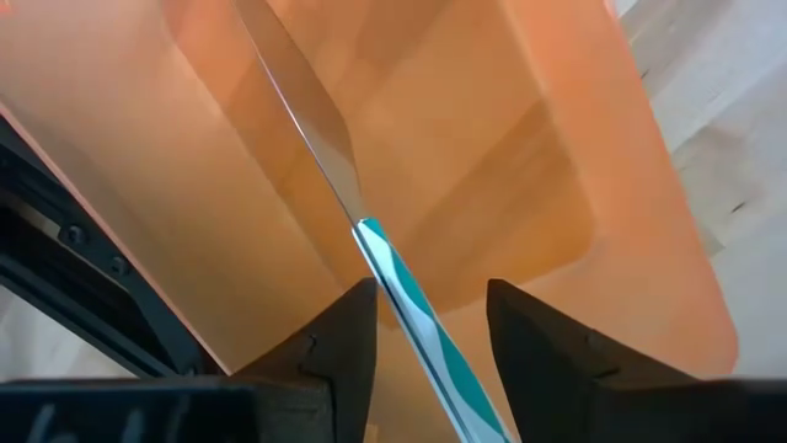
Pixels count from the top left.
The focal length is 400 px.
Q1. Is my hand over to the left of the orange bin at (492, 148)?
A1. Yes.

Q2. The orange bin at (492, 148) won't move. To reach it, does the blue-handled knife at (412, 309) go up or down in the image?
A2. Up.

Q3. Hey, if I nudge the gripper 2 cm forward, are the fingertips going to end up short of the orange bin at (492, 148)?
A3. Yes.

